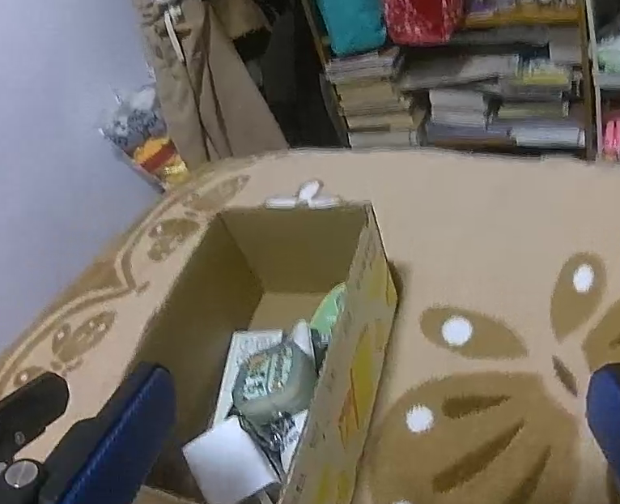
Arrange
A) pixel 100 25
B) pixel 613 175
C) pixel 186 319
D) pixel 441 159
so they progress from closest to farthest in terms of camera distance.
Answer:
pixel 186 319 < pixel 613 175 < pixel 441 159 < pixel 100 25

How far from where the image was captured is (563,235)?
17.00 inches

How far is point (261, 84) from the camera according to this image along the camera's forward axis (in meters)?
1.399

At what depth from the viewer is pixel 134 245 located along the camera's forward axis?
2.323 ft

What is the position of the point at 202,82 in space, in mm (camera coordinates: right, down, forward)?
(-302, -456, 1291)

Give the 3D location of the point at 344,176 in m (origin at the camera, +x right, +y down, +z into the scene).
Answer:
(0.044, -0.098, 0.640)

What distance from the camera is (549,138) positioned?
1.112 m

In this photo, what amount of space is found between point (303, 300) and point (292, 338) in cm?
7.9

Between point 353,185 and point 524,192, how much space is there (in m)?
0.214

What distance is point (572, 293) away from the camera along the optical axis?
1.244 feet

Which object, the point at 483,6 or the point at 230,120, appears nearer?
the point at 483,6

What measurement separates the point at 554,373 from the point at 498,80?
0.963m

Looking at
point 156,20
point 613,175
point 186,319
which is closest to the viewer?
point 186,319

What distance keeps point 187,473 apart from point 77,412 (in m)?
0.178

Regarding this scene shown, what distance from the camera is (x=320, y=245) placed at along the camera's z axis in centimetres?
42.6

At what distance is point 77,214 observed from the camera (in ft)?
4.484

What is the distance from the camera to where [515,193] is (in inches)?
19.89

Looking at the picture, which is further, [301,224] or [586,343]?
[301,224]

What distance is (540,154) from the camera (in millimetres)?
1178

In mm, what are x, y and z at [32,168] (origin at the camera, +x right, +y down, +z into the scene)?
(-789, -218, 1240)

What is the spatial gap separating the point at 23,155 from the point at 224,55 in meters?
0.629

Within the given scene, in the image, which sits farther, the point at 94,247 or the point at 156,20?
the point at 94,247

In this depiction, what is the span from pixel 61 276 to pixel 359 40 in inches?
41.87
